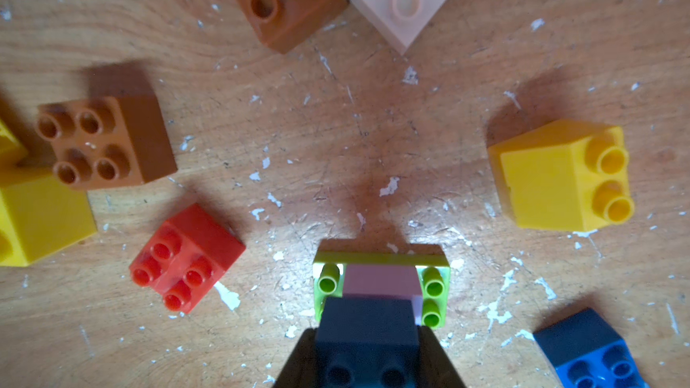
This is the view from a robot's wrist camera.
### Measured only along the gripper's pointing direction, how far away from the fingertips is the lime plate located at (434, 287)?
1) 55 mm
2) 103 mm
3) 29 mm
3

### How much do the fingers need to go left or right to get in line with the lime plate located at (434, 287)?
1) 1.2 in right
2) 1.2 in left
1

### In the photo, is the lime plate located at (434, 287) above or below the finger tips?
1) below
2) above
2

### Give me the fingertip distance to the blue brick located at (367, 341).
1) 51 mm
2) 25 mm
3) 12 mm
2

